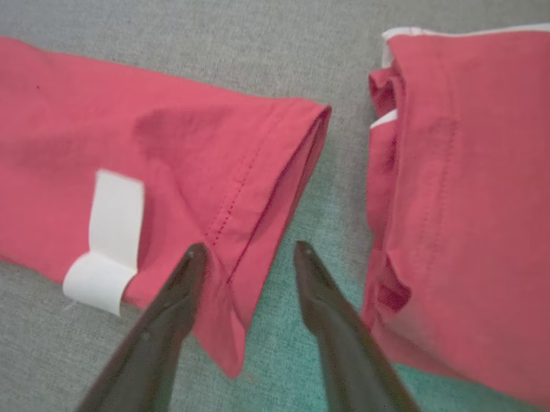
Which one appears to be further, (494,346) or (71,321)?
(71,321)

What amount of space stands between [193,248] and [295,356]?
68 millimetres

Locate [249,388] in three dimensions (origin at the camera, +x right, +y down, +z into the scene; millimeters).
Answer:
(-11, 81, 117)

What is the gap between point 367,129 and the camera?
153 mm

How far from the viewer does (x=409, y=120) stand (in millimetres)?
109

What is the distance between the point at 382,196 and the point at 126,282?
4.27 inches

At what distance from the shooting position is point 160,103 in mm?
145

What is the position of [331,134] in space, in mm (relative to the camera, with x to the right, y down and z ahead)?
(29, -37, 152)

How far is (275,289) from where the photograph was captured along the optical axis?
0.129 metres

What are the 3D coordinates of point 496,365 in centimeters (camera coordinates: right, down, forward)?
(7.7, 5.5, 9.8)

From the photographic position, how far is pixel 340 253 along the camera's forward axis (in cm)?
13.4

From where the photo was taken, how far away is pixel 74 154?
0.436ft

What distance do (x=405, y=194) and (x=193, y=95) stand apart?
0.369 feet

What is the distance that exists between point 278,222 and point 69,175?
10.7cm

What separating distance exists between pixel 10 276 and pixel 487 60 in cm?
24.2

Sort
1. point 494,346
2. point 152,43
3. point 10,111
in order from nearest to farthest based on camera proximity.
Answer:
point 494,346
point 10,111
point 152,43

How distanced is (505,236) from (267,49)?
148 millimetres

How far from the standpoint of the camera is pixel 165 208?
0.120 metres

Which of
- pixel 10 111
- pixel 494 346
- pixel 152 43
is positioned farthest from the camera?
pixel 152 43

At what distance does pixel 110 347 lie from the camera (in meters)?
0.119

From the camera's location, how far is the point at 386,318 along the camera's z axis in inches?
4.03

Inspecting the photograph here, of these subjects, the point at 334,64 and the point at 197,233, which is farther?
the point at 334,64

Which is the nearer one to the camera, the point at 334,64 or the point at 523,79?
the point at 523,79
